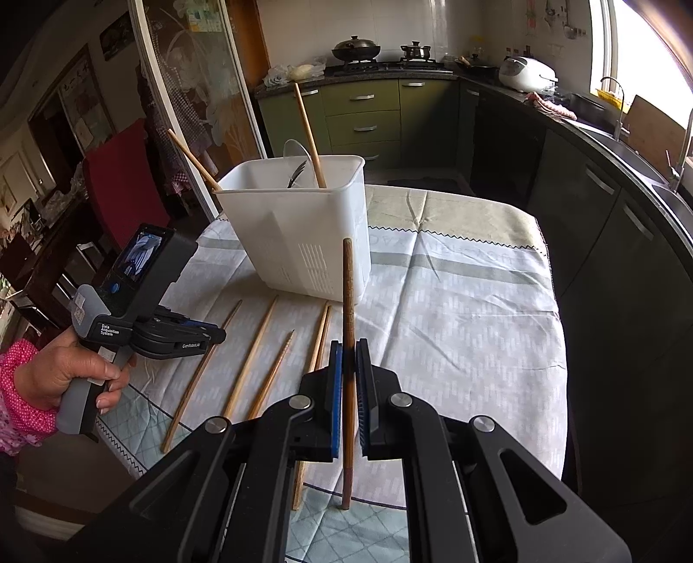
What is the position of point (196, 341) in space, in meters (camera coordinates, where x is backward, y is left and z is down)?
(-0.212, 0.133, 0.050)

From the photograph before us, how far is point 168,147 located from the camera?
35.01 inches

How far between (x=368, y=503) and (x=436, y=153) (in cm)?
194.2

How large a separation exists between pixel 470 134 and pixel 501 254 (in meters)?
1.41

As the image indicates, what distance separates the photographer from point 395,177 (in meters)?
1.80

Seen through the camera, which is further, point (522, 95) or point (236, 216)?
point (522, 95)

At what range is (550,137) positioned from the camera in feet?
2.04

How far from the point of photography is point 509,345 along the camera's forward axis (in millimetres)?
250

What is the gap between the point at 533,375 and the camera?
0.22 m

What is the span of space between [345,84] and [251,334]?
158.7 centimetres

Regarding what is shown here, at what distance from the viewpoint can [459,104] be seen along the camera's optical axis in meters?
1.30

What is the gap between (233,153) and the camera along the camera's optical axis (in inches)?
45.06

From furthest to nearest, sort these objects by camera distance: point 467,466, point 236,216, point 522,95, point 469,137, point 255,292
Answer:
point 469,137
point 522,95
point 255,292
point 236,216
point 467,466

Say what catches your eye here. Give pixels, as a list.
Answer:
- dark chopstick (348, 282)

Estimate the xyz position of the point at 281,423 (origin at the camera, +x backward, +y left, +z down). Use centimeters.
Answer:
(-7.2, 1.9, 4.2)

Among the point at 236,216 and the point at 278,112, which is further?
the point at 278,112

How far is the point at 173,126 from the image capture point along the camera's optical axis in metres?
0.64

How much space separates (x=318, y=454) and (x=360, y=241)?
209 millimetres
